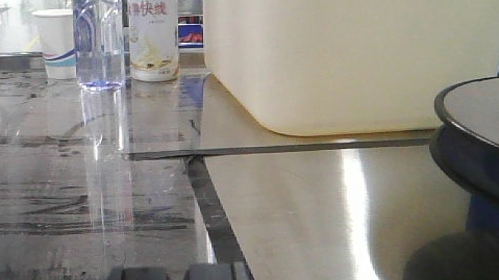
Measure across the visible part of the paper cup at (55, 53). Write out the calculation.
Real size ~ 9.0 cm
Edge pixels: (52, 10), (57, 79)
Apparent size = sqrt((57 - 52)**2 + (79 - 10)**2) = 69 px
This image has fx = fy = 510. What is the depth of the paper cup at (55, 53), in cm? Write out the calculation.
Depth = focal length * real size / apparent size = 510 * 9.0 / 69 = 66.5 cm
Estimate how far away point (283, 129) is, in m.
0.47
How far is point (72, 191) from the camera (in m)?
0.38
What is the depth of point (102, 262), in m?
0.29
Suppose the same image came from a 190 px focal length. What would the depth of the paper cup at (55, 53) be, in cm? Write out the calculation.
Depth = focal length * real size / apparent size = 190 * 9.0 / 69 = 24.8 cm
